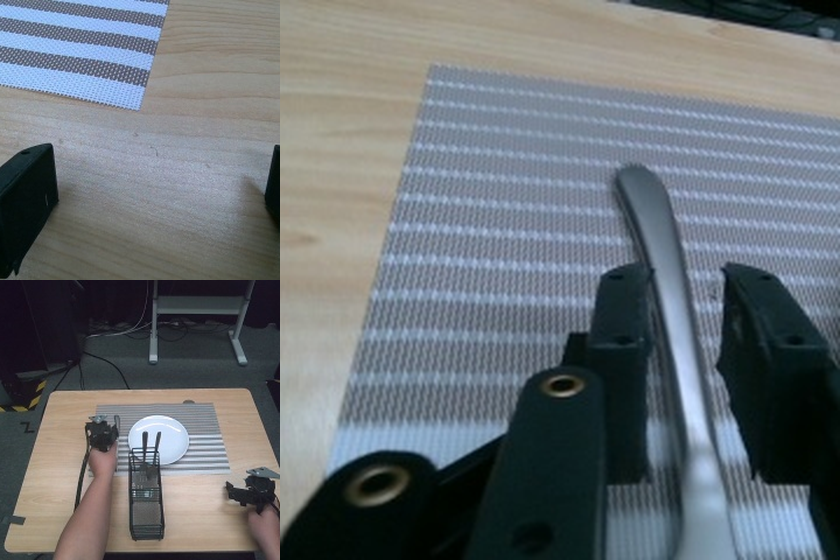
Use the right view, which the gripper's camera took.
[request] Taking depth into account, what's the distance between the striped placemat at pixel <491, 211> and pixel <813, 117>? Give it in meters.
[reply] Approx. 0.162 m.
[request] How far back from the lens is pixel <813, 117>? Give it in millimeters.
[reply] Approx. 227 mm.
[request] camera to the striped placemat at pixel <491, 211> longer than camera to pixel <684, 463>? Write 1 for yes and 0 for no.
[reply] 1
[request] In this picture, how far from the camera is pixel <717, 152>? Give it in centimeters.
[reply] Approx. 20.3 cm.
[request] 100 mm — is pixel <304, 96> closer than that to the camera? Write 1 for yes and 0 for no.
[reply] 0
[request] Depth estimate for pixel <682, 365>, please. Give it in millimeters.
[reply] Approx. 129 mm.
